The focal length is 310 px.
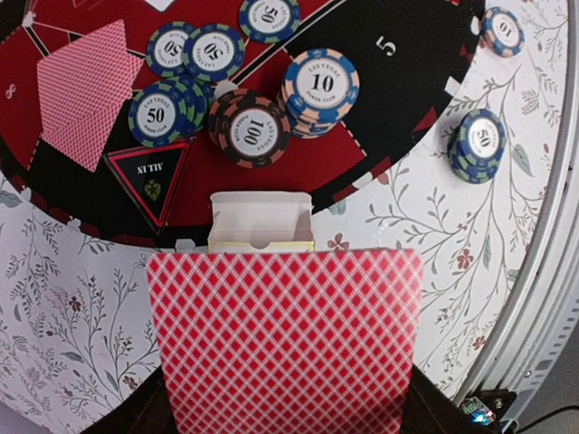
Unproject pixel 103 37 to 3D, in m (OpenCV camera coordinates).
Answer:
(-0.132, -0.126, 0.171)

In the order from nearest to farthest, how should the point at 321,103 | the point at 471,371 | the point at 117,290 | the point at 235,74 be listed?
the point at 321,103, the point at 235,74, the point at 117,290, the point at 471,371

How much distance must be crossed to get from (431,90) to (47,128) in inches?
11.19

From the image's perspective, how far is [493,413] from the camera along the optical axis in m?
0.24

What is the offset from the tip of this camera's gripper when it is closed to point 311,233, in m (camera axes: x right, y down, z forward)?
(0.015, -0.039, 0.093)

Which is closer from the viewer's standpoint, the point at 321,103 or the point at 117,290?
the point at 321,103

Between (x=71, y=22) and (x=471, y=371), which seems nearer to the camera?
(x=71, y=22)

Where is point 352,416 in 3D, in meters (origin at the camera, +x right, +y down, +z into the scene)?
(0.017, 0.053, 0.067)

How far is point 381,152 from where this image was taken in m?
0.19

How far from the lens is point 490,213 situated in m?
0.20

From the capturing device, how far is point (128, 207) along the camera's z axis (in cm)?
19.8

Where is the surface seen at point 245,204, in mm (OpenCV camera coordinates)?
(-25, -5, 187)

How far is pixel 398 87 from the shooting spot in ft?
0.60

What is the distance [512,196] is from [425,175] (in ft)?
0.28

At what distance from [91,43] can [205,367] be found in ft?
0.75

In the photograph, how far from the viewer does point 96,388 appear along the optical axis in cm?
24.1

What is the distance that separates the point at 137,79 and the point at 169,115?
1.81 inches

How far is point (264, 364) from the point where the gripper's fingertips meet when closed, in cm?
3.3

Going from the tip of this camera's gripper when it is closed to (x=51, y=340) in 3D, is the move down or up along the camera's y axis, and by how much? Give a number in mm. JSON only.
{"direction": "down", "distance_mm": 77}

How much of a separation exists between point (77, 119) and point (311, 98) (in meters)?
0.17

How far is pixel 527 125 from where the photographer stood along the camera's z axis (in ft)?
0.61

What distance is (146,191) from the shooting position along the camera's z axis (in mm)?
192

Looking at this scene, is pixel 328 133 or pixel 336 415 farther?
pixel 328 133

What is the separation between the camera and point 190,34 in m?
0.17

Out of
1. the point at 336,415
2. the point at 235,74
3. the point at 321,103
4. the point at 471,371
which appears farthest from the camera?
the point at 471,371

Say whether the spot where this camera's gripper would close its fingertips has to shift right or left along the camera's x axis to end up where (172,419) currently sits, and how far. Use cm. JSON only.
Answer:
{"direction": "left", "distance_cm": 3.2}

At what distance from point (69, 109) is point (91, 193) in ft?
0.22
